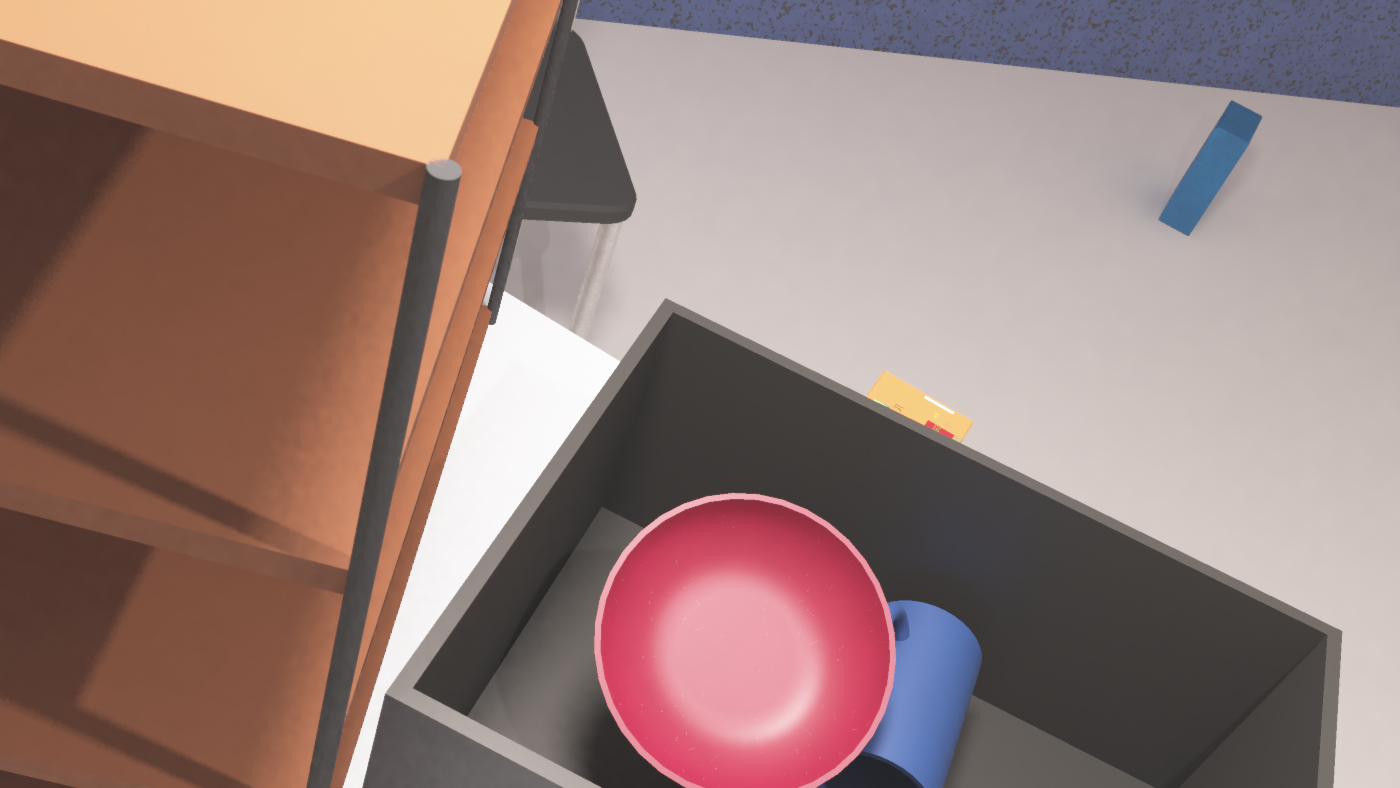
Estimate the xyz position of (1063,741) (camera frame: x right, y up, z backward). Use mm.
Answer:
(219, -209, -894)

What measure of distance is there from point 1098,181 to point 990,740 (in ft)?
8.16

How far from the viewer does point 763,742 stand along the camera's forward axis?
0.76 meters

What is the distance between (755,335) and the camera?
2.50m

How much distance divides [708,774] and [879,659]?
0.11 m

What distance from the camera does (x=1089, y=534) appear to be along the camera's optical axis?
2.604 ft

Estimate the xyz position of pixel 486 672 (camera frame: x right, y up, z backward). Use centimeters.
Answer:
(-11.2, -14.7, -78.1)

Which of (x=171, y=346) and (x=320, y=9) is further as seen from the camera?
(x=171, y=346)

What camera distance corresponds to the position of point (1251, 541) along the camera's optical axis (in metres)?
2.49

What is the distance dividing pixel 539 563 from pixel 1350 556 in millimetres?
2134

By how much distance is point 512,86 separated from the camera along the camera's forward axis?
0.65 metres

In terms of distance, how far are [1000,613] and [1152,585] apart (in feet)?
0.30

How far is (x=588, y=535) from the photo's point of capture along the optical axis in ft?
2.96

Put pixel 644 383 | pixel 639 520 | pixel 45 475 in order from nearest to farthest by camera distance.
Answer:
pixel 45 475 < pixel 644 383 < pixel 639 520

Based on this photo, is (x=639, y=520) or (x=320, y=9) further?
(x=639, y=520)

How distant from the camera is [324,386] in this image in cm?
49.5

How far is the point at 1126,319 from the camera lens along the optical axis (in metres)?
2.84
